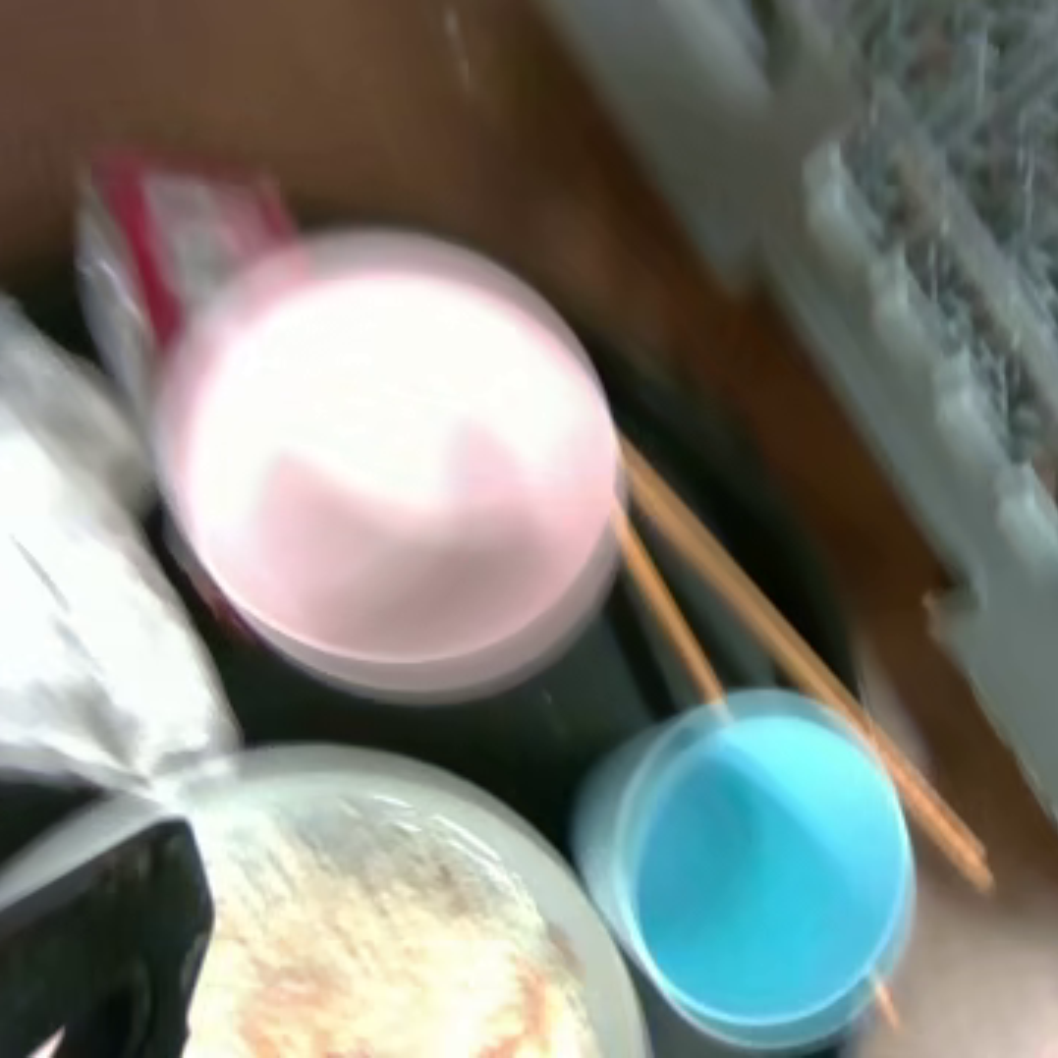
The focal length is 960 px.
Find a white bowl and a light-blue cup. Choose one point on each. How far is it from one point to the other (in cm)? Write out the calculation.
White bowl: pixel (390, 455), depth ≈ 30.4 cm
Light-blue cup: pixel (744, 864), depth ≈ 26.7 cm
Offset across the image ≈ 16.0 cm
Depth offset = 30.4 - 26.7 = 3.7 cm
Total distance = √(offset across the image² + depth offset²) = √(16.0² + 3.7²) = 16.4 cm
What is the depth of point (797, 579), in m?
0.33
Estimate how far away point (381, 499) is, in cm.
30.0
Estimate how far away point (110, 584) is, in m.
0.25
